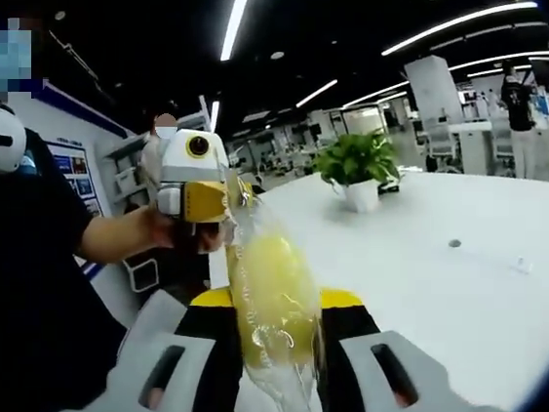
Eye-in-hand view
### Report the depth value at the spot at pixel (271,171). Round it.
roughly 220 in

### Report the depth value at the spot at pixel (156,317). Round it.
roughly 13 in

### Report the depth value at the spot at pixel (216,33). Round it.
roughly 75 in

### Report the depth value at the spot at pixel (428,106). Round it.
roughly 140 in

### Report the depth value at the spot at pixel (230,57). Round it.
roughly 90 in

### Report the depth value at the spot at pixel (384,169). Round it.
roughly 27 in

